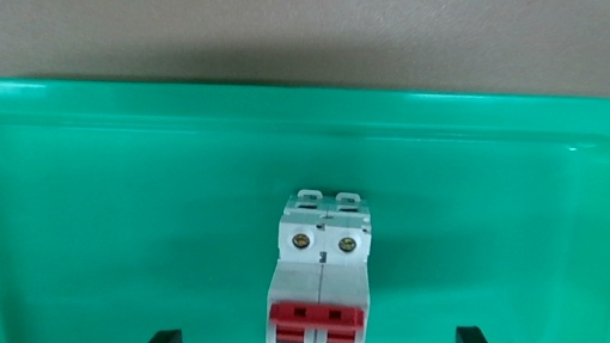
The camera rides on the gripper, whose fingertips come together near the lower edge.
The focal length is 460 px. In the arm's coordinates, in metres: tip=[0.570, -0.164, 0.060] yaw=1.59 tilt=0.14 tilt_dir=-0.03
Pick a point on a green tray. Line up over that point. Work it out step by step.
Green tray: at (124, 202)
Spot straight below the gripper: (319, 336)
Error right in the picture ≈ -0.094 m
Error up in the picture ≈ 0.029 m
Picture right, in the arm's axes = (cos(yaw), sin(yaw)) = (cos(1.59), sin(1.59)) = (-0.019, 1.000)
Picture up, in the arm's axes = (-sin(yaw), cos(yaw)) = (-1.000, -0.019)
Move = error right × picture right + error up × picture up = -0.094 × (-0.019, 1.000) + 0.029 × (-1.000, -0.019) = (-0.027, -0.095) m
Target = tip + move = (0.570, -0.164) + (-0.027, -0.095) = (0.543, -0.259) m
Distance to move = √((-0.027)² + (-0.095)²) = 0.099 m
Lined up before moving (within 0.02 m)? 0.099 ≥ 0.02, so no
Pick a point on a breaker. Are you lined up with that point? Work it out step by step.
Breaker: at (318, 288)
Spot straight below the gripper: (319, 336)
Error right in the picture ≈ 0.000 m
Error up in the picture ≈ 0.015 m
Picture right, in the arm's axes = (cos(yaw), sin(yaw)) = (cos(1.59), sin(1.59)) = (-0.019, 1.000)
Picture up, in the arm's axes = (-sin(yaw), cos(yaw)) = (-1.000, -0.019)
Move = error right × picture right + error up × picture up = 0.000 × (-0.019, 1.000) + 0.015 × (-1.000, -0.019) = (-0.015, 0.000) m
Target = tip + move = (0.570, -0.164) + (-0.015, 0.000) = (0.555, -0.164) m
Distance to move = √((-0.015)² + 0.000²) = 0.015 m
Lined up (within 0.02 m)? 0.015 < 0.02, so yes
